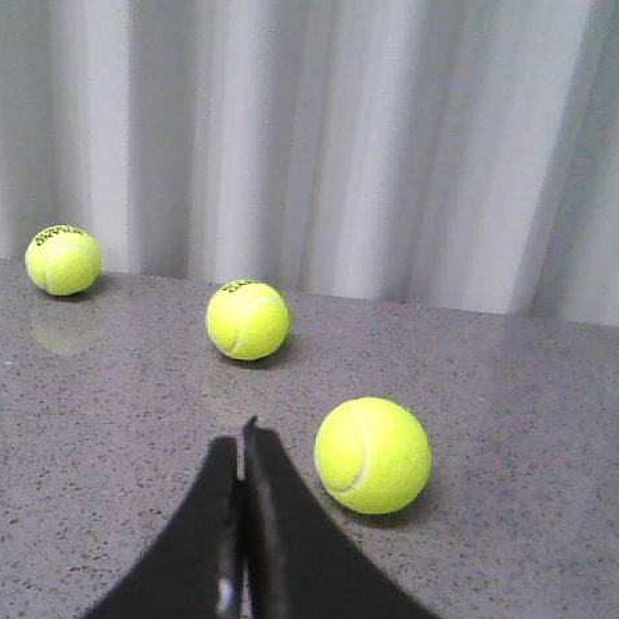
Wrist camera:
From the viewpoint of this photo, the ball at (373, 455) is 356 mm away.
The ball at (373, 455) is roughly 65 mm across.
